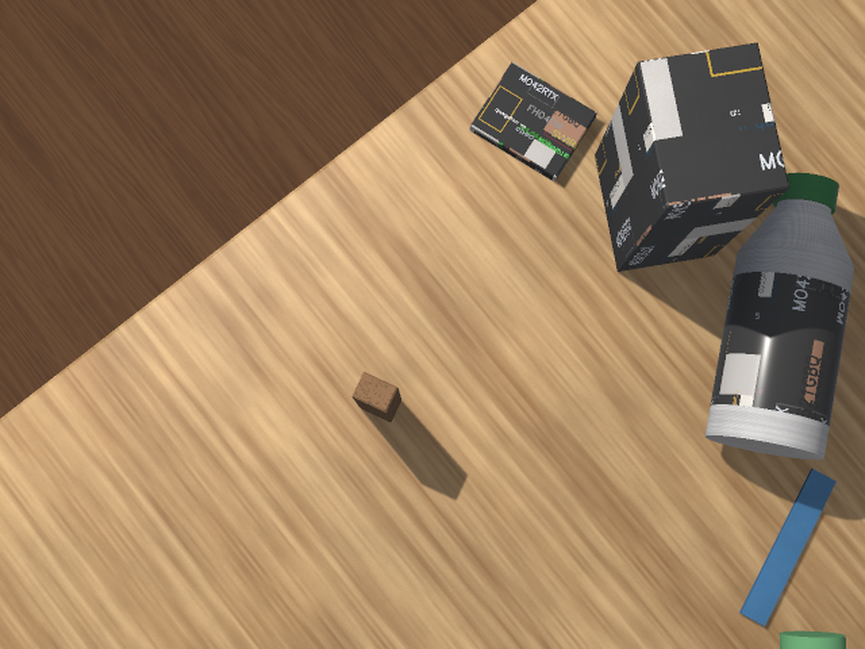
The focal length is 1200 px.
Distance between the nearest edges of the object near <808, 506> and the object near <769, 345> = 0.5 in
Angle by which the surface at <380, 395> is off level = 0°
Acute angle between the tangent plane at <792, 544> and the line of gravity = 90°
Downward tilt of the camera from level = 81°
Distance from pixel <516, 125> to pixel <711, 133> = 5.9 in
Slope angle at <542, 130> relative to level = 0°
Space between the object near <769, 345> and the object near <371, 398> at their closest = 5.9 in
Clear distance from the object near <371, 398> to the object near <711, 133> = 5.1 in
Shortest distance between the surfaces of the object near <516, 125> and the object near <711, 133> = 0.4 in
